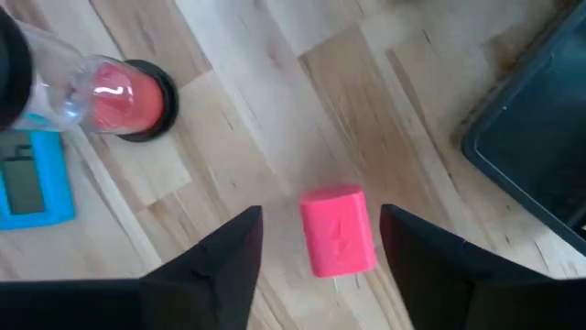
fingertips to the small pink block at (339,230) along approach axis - 2.6 centimetres.
